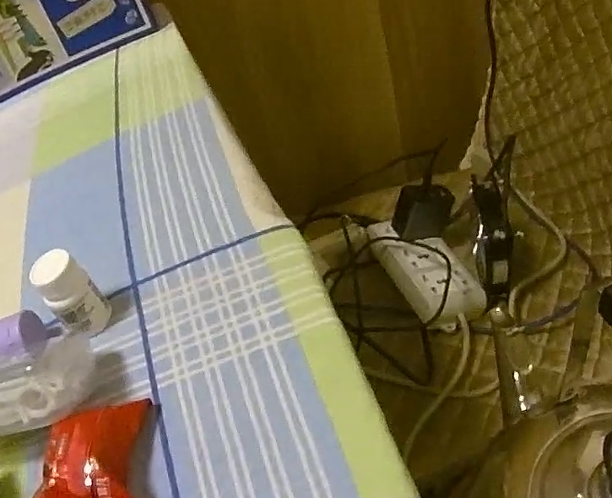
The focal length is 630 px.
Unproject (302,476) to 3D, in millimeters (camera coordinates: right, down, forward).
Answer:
(-1, 90, 240)

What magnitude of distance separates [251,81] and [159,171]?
40.7 cm

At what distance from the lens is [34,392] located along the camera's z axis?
0.256 metres

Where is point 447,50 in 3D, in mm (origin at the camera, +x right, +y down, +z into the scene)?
(200, -290, 859)

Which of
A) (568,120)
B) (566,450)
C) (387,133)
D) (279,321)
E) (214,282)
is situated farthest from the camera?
(387,133)

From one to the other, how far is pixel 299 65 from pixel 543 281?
402mm

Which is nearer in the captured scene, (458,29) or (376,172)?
(458,29)

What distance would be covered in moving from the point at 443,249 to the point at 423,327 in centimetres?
9.8

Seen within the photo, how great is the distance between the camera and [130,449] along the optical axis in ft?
0.846

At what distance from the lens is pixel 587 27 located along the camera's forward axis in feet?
1.932

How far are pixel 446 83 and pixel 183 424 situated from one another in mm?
748

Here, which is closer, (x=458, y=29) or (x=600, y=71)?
(x=600, y=71)

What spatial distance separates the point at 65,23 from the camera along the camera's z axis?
56.7cm

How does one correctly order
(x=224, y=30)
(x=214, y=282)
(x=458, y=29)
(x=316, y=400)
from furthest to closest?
(x=458, y=29) → (x=224, y=30) → (x=214, y=282) → (x=316, y=400)

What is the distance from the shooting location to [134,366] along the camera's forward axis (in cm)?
30.3

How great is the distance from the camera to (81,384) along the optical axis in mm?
271

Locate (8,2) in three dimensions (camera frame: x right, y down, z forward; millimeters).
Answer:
(-277, -253, 534)

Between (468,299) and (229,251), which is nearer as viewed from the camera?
(229,251)

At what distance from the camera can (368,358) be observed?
657mm

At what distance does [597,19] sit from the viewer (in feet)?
1.876

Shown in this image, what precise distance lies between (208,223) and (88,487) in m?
0.179

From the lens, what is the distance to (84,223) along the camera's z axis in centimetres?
40.0

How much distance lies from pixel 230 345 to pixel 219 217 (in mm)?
96
